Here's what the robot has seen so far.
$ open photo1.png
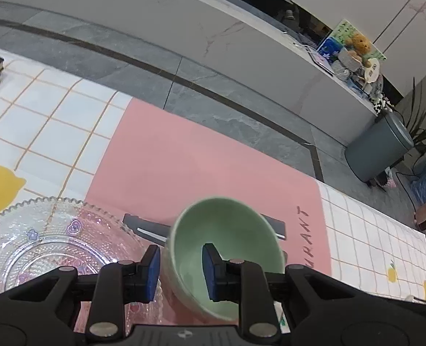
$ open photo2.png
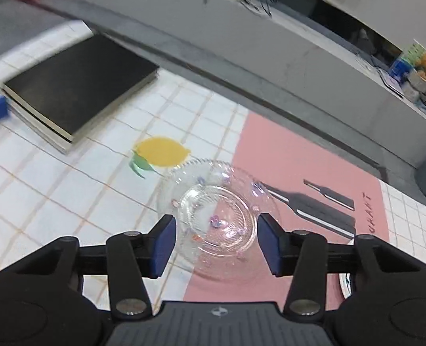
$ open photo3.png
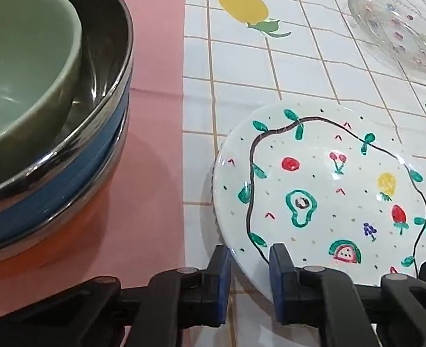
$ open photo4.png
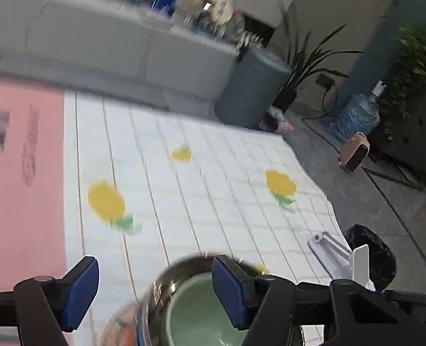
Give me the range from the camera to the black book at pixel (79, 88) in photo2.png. 0.349 meters.
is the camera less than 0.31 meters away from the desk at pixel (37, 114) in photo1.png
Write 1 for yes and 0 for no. 1
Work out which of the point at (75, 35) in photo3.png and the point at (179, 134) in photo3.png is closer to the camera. The point at (75, 35) in photo3.png.
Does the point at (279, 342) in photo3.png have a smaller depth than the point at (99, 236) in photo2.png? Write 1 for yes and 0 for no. 1
